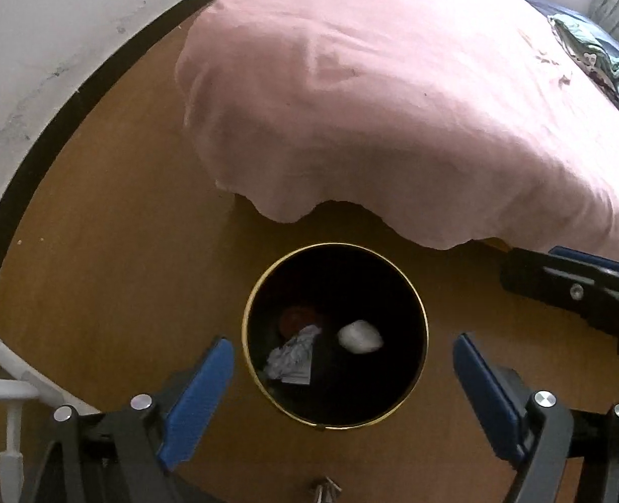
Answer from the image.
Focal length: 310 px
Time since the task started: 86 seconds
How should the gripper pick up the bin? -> Grip it gently by the rim, keeping it upright.
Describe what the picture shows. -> A gripper with blue pads is held above a dark round bin with a few bits of rubbish in it, on a brown floor beside a pink cloth.
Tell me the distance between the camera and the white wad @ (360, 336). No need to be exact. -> The distance from the camera to the white wad @ (360, 336) is 52 centimeters.
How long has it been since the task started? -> It has been 86 seconds since the task started.
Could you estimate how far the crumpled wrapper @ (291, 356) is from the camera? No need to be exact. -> Seen from the camera, the crumpled wrapper @ (291, 356) lies at a depth of 48 centimeters.
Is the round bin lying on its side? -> No, it is standing upright.
